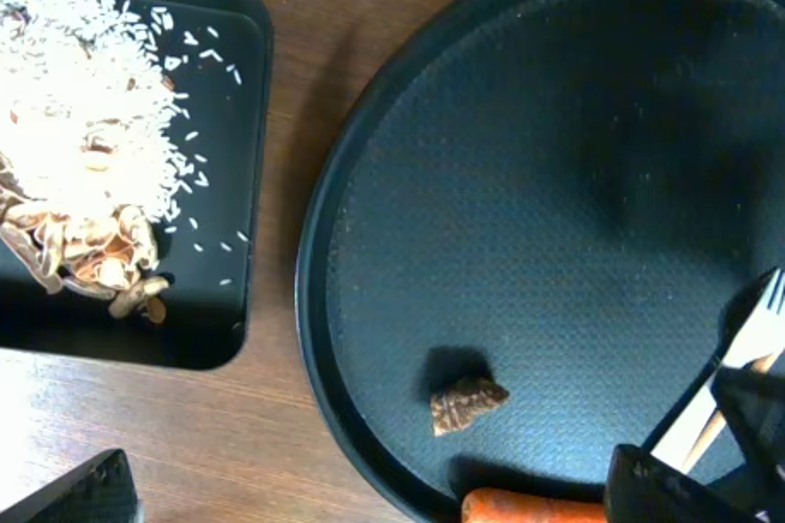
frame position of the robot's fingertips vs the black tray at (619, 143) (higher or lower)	Lower
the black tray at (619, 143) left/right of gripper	Right
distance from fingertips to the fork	330 mm
